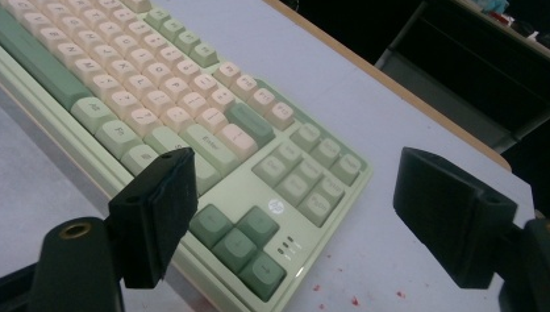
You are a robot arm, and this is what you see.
Estimate, in the real 3D scene, the distance from the surface at (545, 74) to the surface at (549, 107). Answer in a sentence.
The direct distance between the surface at (545, 74) and the surface at (549, 107) works out to 0.151 m.
I'm checking: the surface at (545, 74) further than 2.3 m from the camera? Yes or no?
No.
Tell me the distance from the camera to the surface at (549, 107). Answer in a sentence.
In this image, the depth of the surface at (549, 107) is roughly 1.270 m.
Can you estimate how far the surface at (487, 124) is from the surface at (271, 75)? Reply in plain English.
Straight-line distance, the surface at (271, 75) to the surface at (487, 124): 1.559 m.
So how far is the surface at (394, 173) from the surface at (108, 105)? Answer in a sentence.
The segment joining the surface at (394, 173) and the surface at (108, 105) has a length of 0.258 m.
When you look at this picture and think about how far things are from the camera, which would you say is nearer, the surface at (217, 129) or the surface at (394, 173)? Answer in a sentence.
Weighing the surface at (217, 129) against the surface at (394, 173) for camera distance, the nearer is the surface at (217, 129).
From the camera's point of view, is the surface at (271, 75) more than 0.7 m away? Yes or no?
No.
For this image, is the camera closer to the surface at (487, 124) or not, when compared with the surface at (108, 105)? Yes or no?
No.
